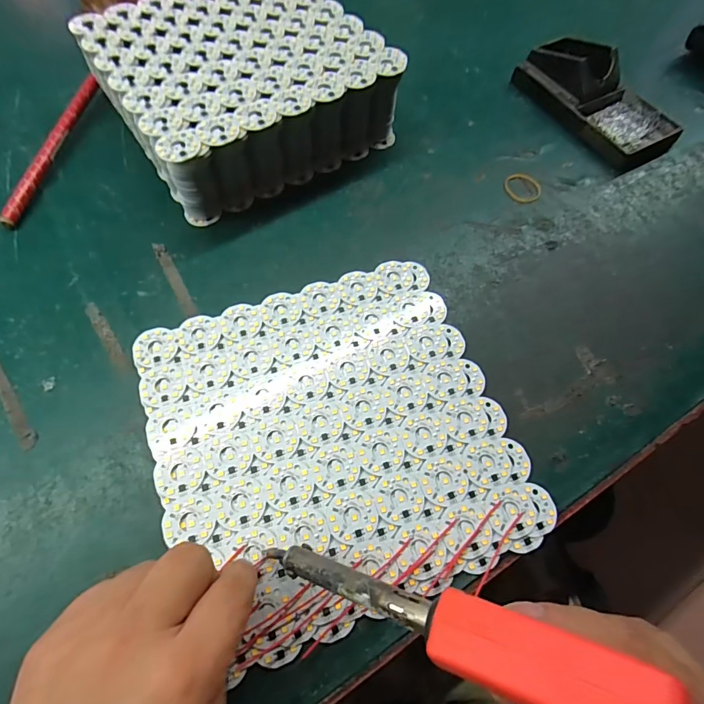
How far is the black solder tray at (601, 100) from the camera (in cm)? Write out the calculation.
Opposite edges: (538, 46), (666, 152)
True size ≈ 16.4 cm
Size in pixels = √((666 - 538)² + (152 - 46)²) = 166 px
Focal length ≈ 420 px
Depth = focal length × true size / size in pixels = 420 × 16.4 / 166 = 41.5 cm
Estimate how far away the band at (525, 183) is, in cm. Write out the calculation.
Opposite edges: (503, 188), (541, 188)
True size ≈ 3.5 cm
Size in pixels = 541 - 503 = 38 px
Depth = focal length × true size / size in pixels = 420 × 3.5 / 38 = 38.7 cm
